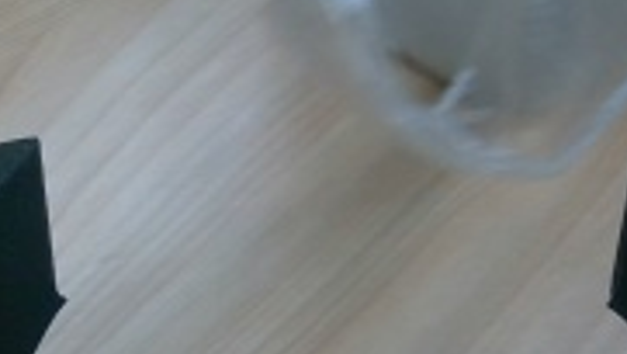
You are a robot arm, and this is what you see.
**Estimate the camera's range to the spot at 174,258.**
0.188m

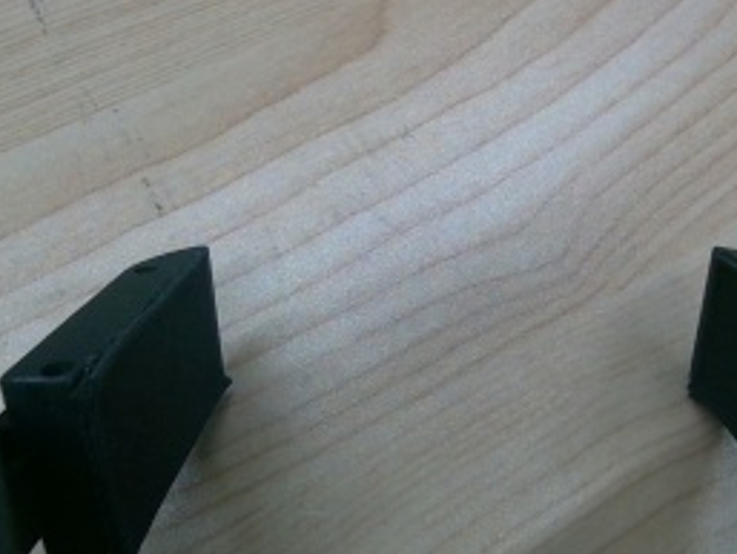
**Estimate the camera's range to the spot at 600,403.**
0.098m

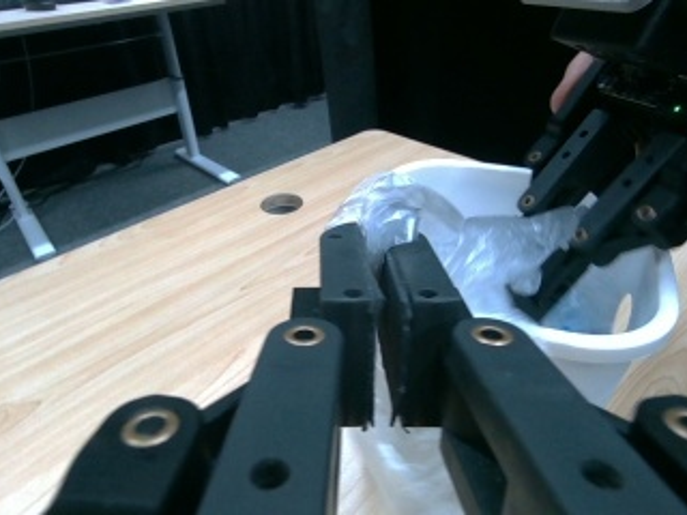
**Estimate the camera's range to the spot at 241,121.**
2.619m

